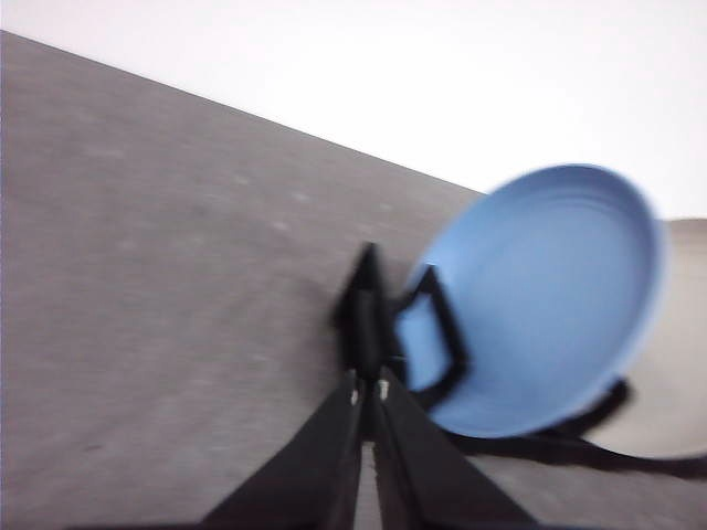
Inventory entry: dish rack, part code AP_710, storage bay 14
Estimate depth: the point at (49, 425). 26.0 centimeters
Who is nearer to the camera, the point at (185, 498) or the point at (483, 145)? The point at (185, 498)
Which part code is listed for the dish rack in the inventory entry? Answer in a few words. AP_710
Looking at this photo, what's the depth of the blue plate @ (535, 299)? 35.4 centimeters
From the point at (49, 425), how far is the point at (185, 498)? 8.0 centimeters
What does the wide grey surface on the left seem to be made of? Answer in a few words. Stone or stone-like laminate
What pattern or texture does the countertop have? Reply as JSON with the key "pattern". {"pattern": "mottled"}
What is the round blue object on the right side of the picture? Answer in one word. Plate
